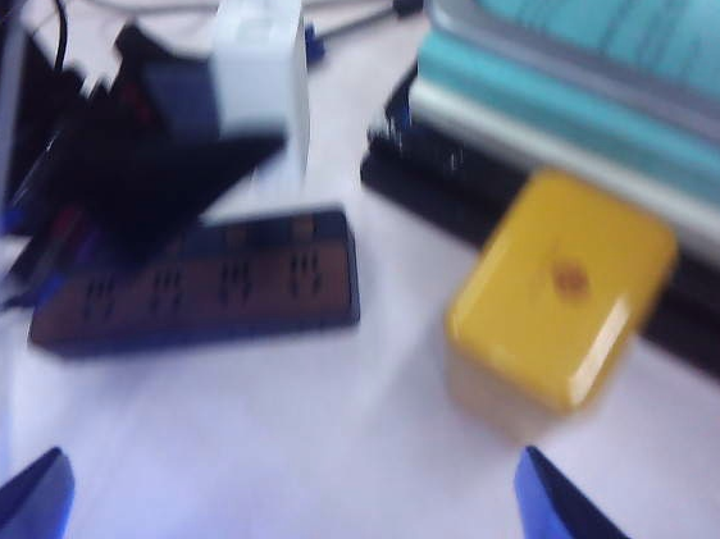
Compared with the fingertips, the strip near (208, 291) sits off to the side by 7.9 cm left.
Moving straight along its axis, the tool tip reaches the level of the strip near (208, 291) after 21.3 cm.
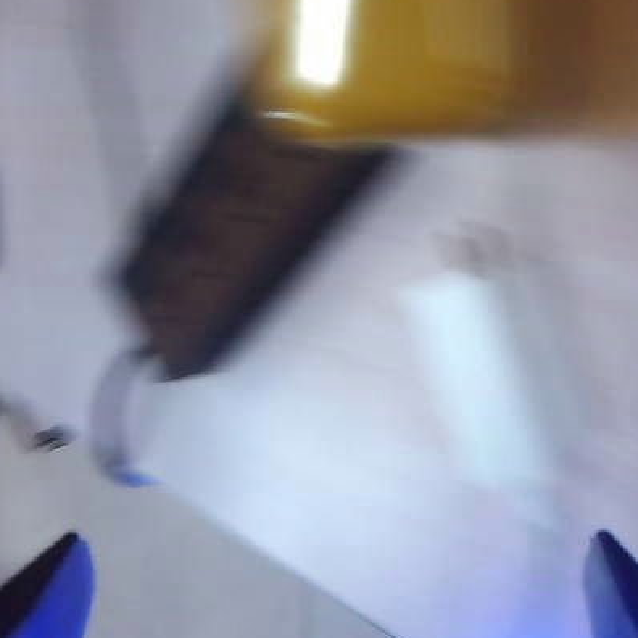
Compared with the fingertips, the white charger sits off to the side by 3.1 cm right.
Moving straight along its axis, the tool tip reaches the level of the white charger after 15.9 cm.
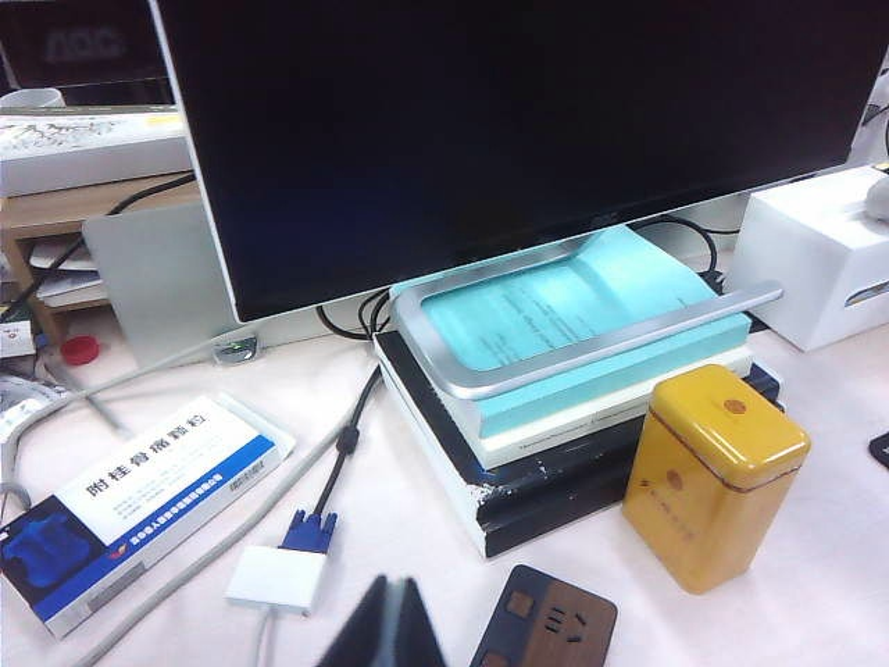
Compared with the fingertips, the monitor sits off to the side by 3.4 cm right.
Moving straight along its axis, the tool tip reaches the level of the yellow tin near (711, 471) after 22.4 cm.
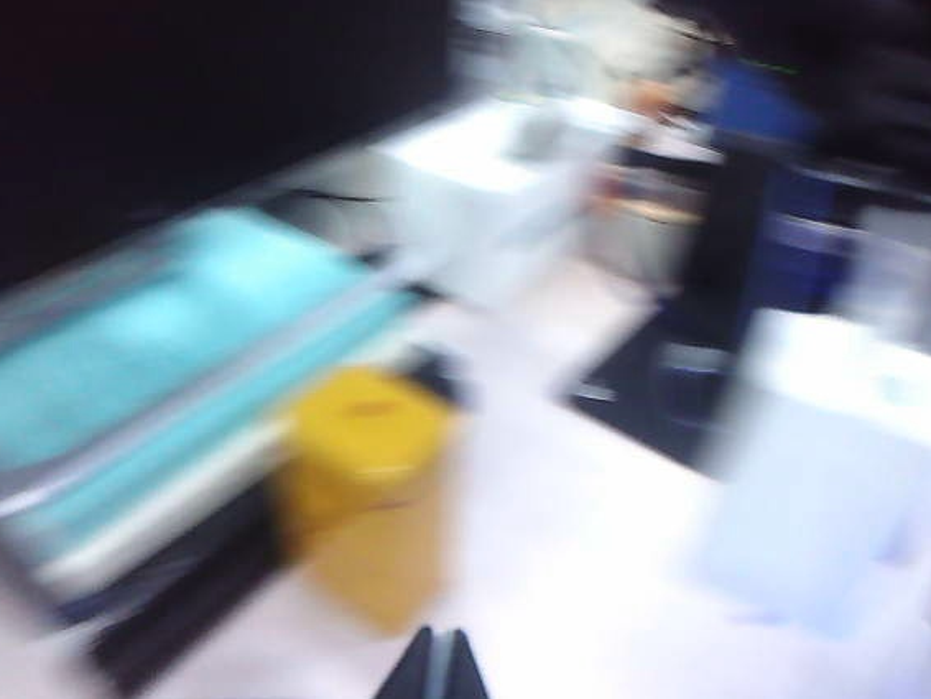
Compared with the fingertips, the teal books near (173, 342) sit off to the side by 20.5 cm left.
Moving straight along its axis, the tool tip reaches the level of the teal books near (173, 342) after 33.9 cm.
